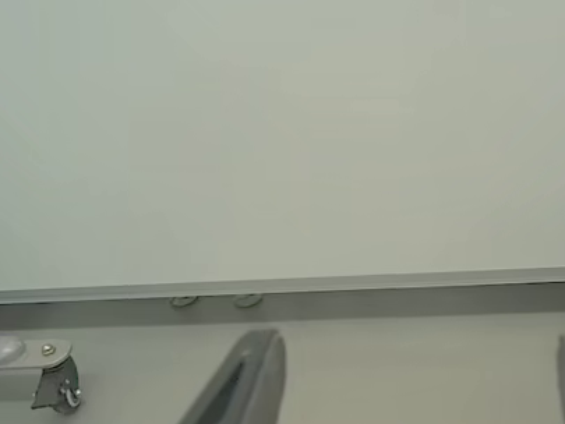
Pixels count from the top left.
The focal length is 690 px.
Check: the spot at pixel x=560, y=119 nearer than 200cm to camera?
Yes.
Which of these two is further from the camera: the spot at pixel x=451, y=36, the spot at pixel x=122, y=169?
spot at pixel x=122, y=169
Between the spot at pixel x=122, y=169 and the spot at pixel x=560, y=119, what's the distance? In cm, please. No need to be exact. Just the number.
48
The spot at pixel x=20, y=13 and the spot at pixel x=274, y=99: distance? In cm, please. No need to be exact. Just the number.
26
